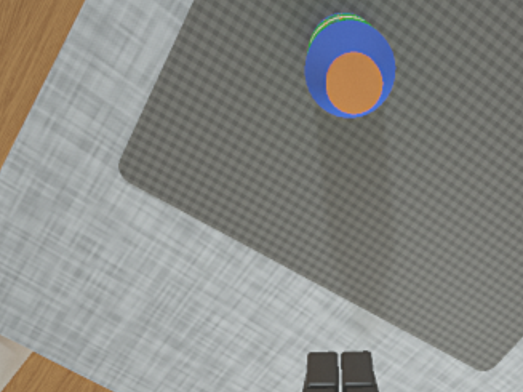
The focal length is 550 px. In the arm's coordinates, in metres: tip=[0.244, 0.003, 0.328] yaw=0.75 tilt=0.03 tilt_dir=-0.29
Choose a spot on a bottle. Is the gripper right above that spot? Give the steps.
Bottle: pixel (349, 71)
Where the gripper would land: (329, 130)
Error right in the picture ≈ 0.012 m
Error up in the picture ≈ 0.070 m
Picture right, in the arm's axes = (cos(yaw), sin(yaw)) = (cos(0.75), sin(0.75)) = (0.732, 0.682)
Picture up, in the arm's axes = (-sin(yaw), cos(yaw)) = (-0.682, 0.732)
Move = error right × picture right + error up × picture up = 0.012 × (0.732, 0.682) + 0.070 × (-0.682, 0.732) = (-0.039, 0.059) m
Target = tip + move = (0.244, 0.003) + (-0.039, 0.059) = (0.205, 0.062) m
Length of the move = √((-0.039)² + 0.059²) = 0.071 m
Lined up (within 0.02 m)? 0.071 ≥ 0.02, so no
